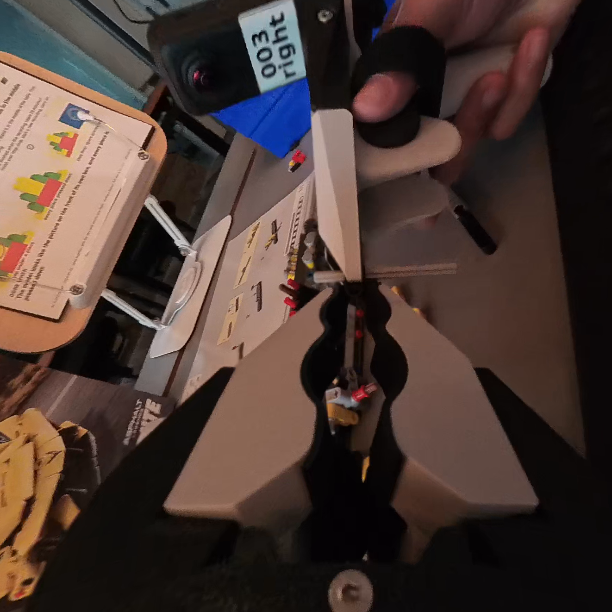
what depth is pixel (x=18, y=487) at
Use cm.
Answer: ~35.8 cm.
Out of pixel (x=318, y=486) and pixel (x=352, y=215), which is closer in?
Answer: Pixel (x=318, y=486).
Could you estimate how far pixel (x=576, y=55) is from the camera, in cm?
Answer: ~17.6 cm.
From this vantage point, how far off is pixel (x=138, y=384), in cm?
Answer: ~63.0 cm.
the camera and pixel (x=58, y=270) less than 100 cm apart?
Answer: Yes.
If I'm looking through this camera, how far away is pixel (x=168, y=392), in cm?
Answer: ~50.3 cm.
